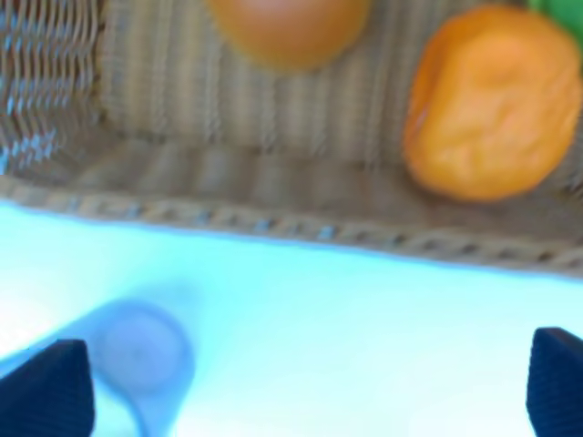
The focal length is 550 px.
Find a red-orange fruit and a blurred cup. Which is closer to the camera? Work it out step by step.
Red-orange fruit: at (287, 27), depth ≈ 20.1 cm
Blurred cup: at (138, 356), depth ≈ 27.6 cm
Compare the depths: 20.1 < 27.6
Closer to the camera: red-orange fruit
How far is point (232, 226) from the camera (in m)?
0.201
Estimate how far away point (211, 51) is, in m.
0.247
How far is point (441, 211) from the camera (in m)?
0.215
